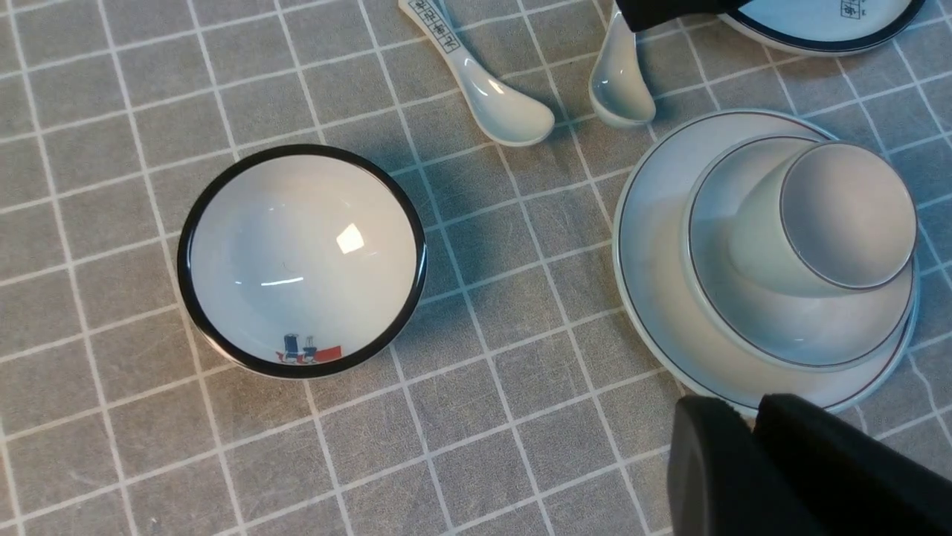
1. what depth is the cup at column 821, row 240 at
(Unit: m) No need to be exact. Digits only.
0.32
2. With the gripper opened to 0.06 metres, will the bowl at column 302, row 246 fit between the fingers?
no
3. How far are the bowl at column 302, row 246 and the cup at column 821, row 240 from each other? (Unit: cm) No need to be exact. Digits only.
25
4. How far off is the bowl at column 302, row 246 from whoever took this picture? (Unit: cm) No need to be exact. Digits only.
35
